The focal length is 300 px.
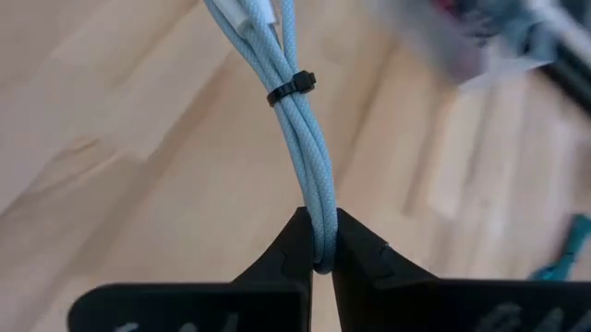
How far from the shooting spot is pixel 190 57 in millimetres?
240

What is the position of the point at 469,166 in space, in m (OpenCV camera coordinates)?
(0.198, -0.003, 0.336)

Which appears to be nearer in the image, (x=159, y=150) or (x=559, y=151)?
(x=159, y=150)

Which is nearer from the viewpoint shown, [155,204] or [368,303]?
[368,303]

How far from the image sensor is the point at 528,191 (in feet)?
1.20

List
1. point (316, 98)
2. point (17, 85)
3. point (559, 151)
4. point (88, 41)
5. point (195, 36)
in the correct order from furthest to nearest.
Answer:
1. point (559, 151)
2. point (316, 98)
3. point (195, 36)
4. point (88, 41)
5. point (17, 85)

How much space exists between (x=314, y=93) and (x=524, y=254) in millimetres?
298

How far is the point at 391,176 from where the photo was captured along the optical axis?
0.29 metres

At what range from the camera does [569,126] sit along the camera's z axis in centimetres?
44.0

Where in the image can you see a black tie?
[292,88]

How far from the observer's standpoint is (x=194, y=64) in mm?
240

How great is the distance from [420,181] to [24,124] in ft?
1.05

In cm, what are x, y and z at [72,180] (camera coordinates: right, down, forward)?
(-14.1, 0.7, 19.0)

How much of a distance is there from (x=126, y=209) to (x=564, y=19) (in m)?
0.72

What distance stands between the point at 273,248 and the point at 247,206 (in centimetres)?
15.9

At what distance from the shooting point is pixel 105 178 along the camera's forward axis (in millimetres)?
197

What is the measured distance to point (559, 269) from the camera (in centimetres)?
33.9

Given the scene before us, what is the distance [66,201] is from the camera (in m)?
0.19
